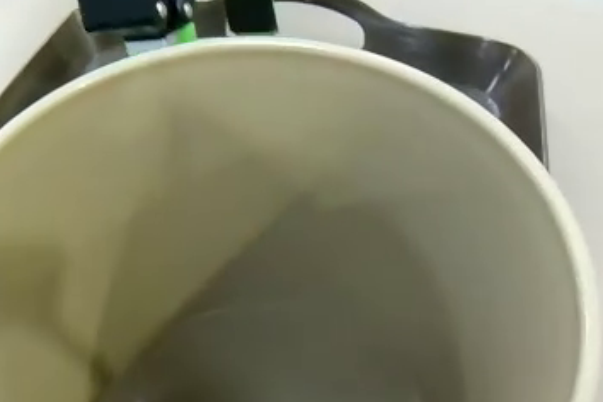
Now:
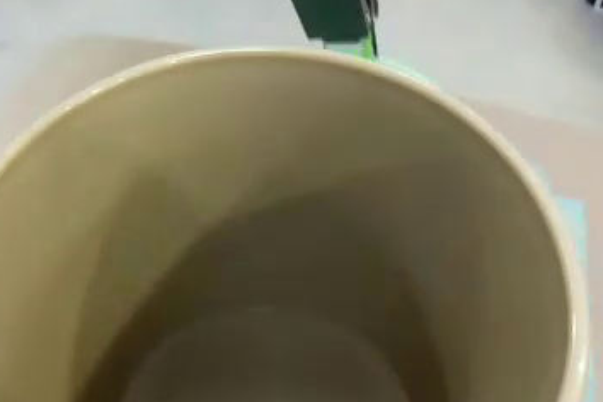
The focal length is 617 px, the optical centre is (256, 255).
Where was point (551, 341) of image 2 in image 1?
on the gripper
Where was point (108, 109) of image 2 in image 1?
moved
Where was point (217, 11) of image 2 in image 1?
out of view
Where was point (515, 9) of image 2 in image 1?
out of view
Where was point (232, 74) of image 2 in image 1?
moved
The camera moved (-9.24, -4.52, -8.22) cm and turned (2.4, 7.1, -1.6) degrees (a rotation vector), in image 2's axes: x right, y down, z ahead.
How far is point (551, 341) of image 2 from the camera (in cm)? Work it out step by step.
Match in image 1: it moves with the camera, so can't triangulate
Depth ≈ 8.4 cm
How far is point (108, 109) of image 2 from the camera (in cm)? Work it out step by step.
Match in image 1: it moved, so can't triangulate
Depth ≈ 11.2 cm
